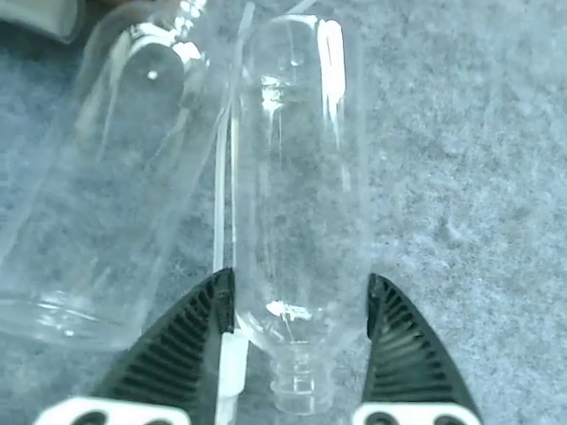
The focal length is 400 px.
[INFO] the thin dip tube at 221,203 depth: 15.2 cm.
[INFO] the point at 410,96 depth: 15.7 cm.
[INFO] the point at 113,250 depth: 14.2 cm.
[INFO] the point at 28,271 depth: 13.3 cm.
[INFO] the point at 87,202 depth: 13.9 cm.
